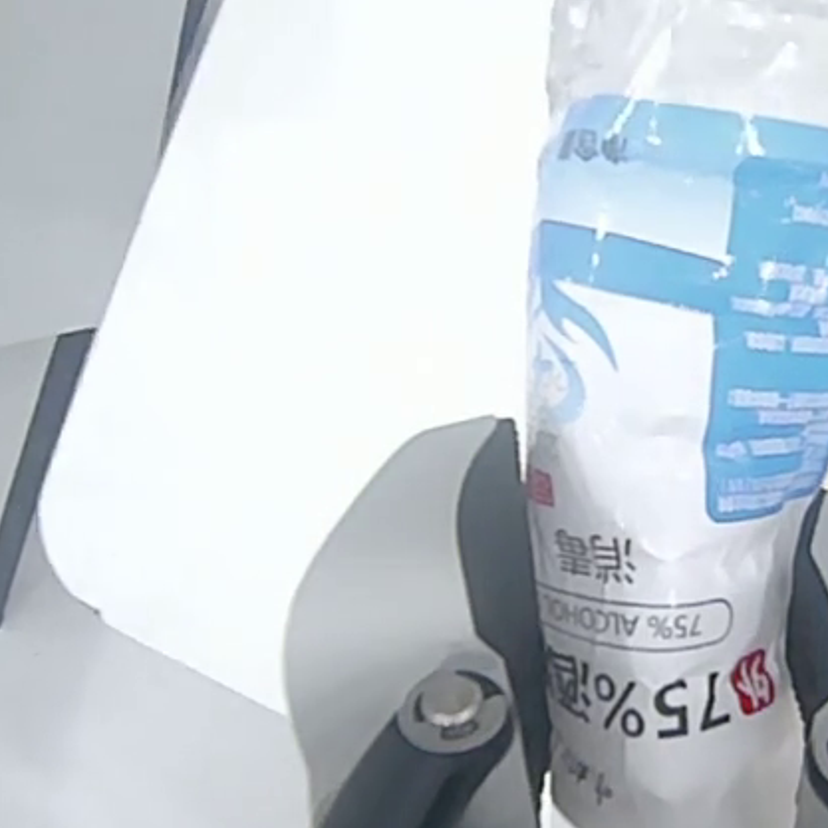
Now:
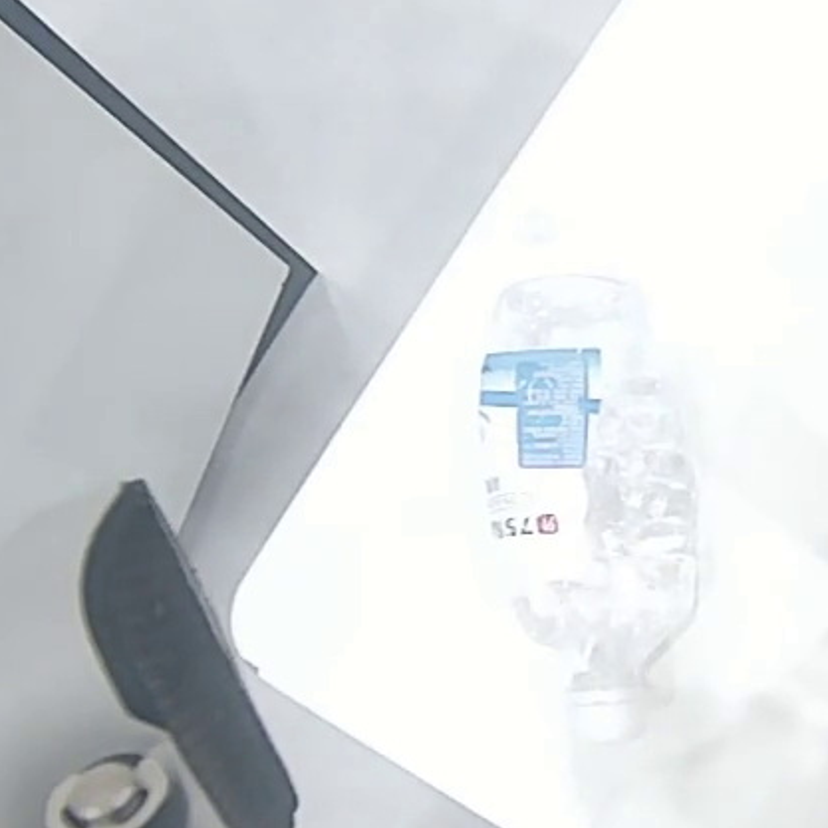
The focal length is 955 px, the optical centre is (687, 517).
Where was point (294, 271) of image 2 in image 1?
out of view
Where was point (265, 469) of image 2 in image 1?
hidden
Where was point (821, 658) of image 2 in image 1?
out of view
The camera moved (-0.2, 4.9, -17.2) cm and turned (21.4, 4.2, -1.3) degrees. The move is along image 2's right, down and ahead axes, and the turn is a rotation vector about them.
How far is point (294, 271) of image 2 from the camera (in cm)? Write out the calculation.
Match in image 1: out of view, so can't triangulate
Depth ≈ 98.1 cm
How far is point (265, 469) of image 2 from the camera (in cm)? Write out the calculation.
Match in image 1: hidden, so can't triangulate
Depth ≈ 101.1 cm
